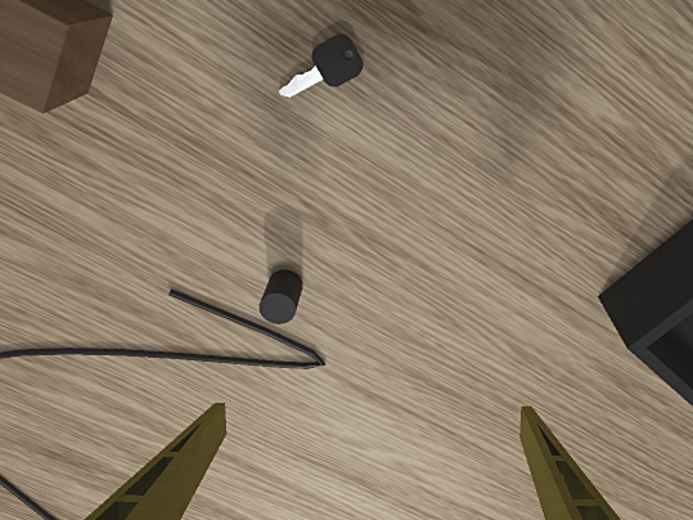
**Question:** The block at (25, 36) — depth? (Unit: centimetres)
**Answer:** Approximately 22.7 cm.

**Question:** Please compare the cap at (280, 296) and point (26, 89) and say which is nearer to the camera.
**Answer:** Looks like point (26, 89).

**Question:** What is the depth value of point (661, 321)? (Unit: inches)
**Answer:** Approximately 9.9 in.

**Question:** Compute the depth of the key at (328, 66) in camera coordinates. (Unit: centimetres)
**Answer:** 25.4 cm.

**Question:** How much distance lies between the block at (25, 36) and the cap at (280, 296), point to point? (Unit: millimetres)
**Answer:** I get 144 mm.

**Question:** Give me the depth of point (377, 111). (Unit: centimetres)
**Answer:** Roughly 26.4 cm from the viewpoint.

